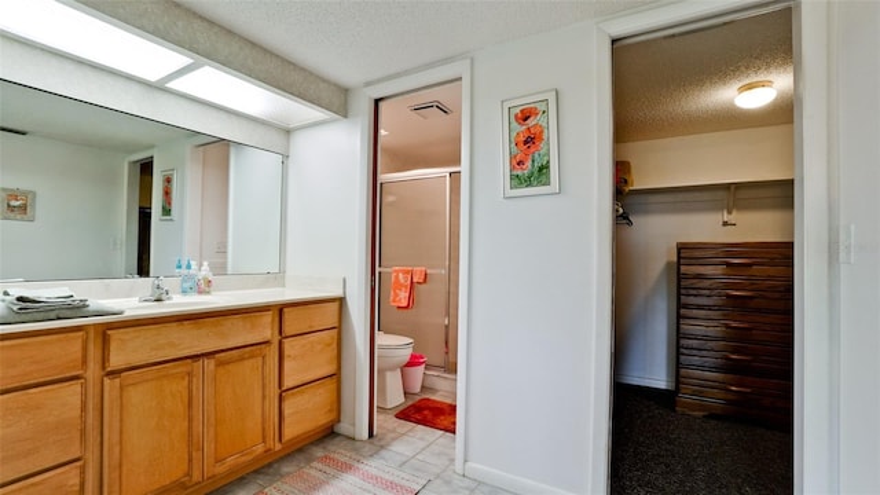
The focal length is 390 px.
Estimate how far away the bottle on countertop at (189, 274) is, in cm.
209.2
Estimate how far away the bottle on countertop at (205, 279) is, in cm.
214.9
